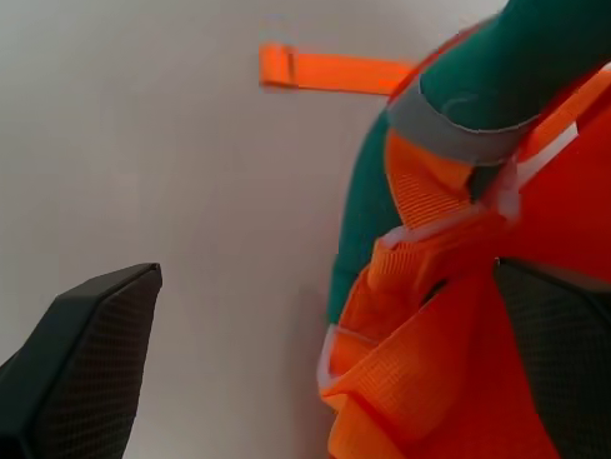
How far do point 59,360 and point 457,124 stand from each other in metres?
0.093

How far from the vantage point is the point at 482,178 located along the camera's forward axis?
11.8 centimetres

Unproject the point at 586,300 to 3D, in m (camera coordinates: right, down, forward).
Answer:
(0.042, 0.011, 0.074)

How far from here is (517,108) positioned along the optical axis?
107 mm

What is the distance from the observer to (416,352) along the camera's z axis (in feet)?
0.394

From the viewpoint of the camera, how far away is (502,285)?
0.102 metres

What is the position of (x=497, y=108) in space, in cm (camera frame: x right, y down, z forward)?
(4.1, -2.6, 10.7)

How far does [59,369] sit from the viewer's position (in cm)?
6.0

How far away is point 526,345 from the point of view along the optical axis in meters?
0.094

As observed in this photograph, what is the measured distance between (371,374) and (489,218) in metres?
0.048

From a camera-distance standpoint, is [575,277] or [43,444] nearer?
[43,444]

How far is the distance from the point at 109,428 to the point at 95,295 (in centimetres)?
2.0

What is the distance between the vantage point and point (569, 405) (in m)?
0.078

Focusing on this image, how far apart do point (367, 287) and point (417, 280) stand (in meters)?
0.015

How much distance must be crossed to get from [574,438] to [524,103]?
6.6 centimetres

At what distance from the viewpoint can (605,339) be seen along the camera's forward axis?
0.229 ft

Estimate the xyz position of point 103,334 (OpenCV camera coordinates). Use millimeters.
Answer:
(-30, 15, 71)

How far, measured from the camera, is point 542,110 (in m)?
0.107
